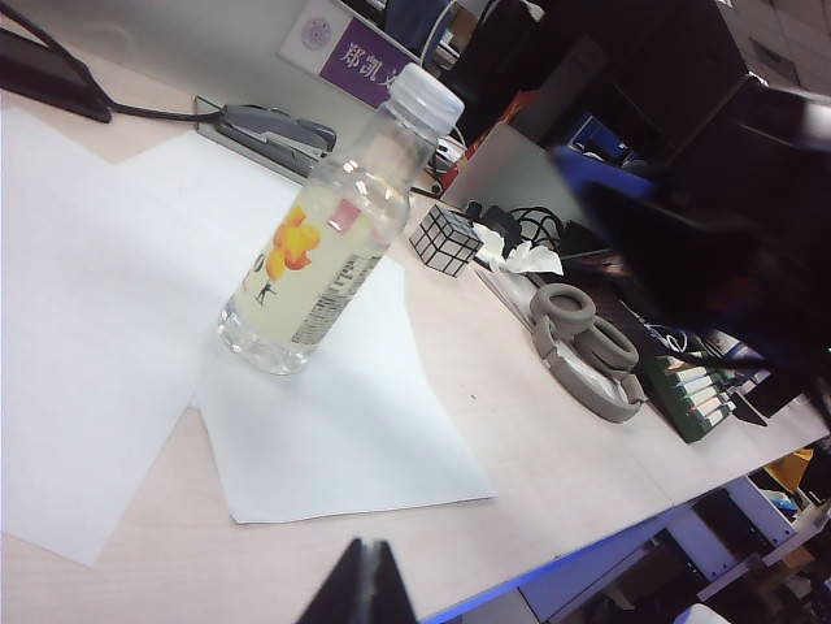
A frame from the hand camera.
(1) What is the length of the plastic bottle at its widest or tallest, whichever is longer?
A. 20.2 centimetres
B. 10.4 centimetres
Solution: A.
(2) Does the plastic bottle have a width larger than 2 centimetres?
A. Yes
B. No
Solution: A.
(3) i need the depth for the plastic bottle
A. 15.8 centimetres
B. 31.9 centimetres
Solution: B.
